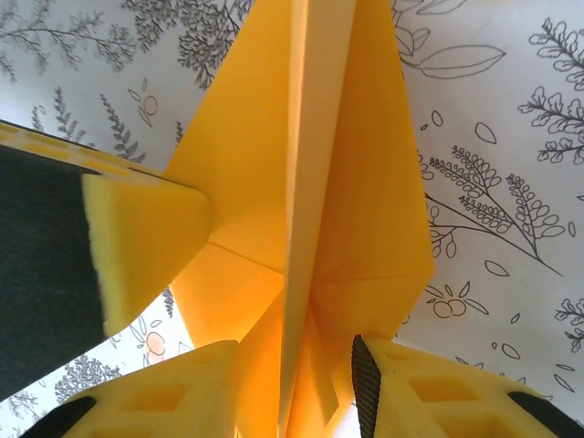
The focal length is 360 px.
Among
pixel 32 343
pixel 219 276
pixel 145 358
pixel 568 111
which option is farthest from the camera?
pixel 145 358

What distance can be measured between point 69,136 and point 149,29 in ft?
0.209

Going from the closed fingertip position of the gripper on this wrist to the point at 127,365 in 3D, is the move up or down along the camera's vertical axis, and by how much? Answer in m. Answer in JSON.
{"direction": "down", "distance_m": 0.032}

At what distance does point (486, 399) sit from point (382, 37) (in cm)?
8.0

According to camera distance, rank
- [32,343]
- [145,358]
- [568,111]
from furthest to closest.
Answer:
[145,358], [568,111], [32,343]

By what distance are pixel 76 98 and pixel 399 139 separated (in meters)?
0.144

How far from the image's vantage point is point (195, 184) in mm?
104

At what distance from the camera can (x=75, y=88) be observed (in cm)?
15.6

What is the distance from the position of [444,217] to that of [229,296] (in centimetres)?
6.9

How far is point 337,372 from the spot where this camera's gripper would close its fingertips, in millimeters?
17

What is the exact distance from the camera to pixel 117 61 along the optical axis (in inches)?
5.69

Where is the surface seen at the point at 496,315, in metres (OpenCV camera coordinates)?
(0.056, 0.027, 0.099)

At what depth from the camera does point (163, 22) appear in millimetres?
133

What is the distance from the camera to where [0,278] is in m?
0.061

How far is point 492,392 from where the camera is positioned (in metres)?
0.062

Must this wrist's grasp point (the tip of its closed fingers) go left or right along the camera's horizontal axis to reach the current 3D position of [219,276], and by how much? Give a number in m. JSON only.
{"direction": "left", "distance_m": 0.025}

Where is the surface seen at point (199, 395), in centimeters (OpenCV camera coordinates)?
(-1.7, 3.1, 6.3)

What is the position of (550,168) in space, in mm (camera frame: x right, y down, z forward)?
(65, -13, 90)

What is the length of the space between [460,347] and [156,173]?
103 mm

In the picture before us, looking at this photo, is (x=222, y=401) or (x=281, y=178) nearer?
(x=222, y=401)

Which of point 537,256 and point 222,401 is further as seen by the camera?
point 537,256

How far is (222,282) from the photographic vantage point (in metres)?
0.112

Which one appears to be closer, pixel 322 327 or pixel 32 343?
pixel 32 343

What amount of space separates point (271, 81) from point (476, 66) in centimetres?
5.5

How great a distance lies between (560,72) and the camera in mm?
87

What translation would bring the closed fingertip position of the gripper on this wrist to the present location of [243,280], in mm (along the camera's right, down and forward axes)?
(-17, -17, 17)

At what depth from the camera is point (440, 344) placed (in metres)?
0.106
